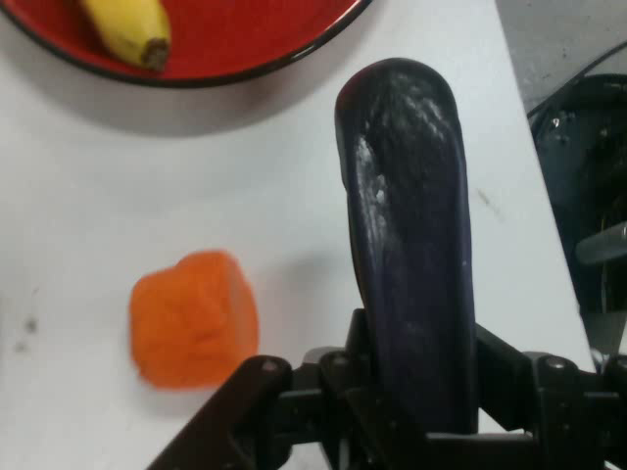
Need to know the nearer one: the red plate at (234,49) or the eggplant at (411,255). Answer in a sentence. The eggplant is closer.
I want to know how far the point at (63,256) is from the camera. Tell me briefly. Roughly 31.2 centimetres from the viewpoint.
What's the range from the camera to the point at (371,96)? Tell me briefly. Close to 15.2 centimetres.
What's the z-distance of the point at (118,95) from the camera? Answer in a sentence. That's 32.6 centimetres.
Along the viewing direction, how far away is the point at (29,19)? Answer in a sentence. It's roughly 29.6 centimetres from the lens.
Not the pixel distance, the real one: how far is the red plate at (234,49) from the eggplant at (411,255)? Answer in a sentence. I'd say 21.4 centimetres.
